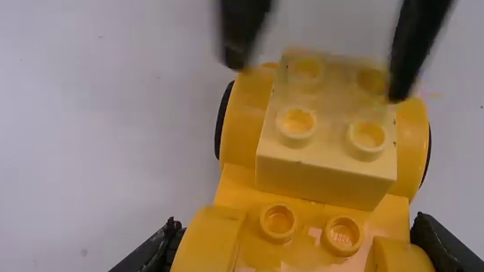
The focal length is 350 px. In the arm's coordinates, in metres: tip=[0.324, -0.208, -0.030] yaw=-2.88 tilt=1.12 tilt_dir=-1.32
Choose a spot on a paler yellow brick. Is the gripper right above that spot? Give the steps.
Paler yellow brick: pixel (326, 182)
Where the gripper would land: (283, 240)
Gap right in the picture: about 0.010 m
Gap up in the picture: about 0.008 m
Picture right, in the arm's axes = (cos(yaw), sin(yaw)) = (cos(-2.88), sin(-2.88)) = (-0.966, -0.259)
Picture up, in the arm's axes = (-sin(yaw), cos(yaw)) = (0.259, -0.966)
Move = gap right * picture right + gap up * picture up = 0.010 * (-0.966, -0.259) + 0.008 * (0.259, -0.966) = (-0.008, -0.010) m
Goal = tip + move = (0.324, -0.208) + (-0.008, -0.010) = (0.316, -0.218) m
Length of the move = sqrt((-0.008)^2 + (-0.010)^2) = 0.013 m
Lined up (within 0.02 m)? 0.013 < 0.02, so yes
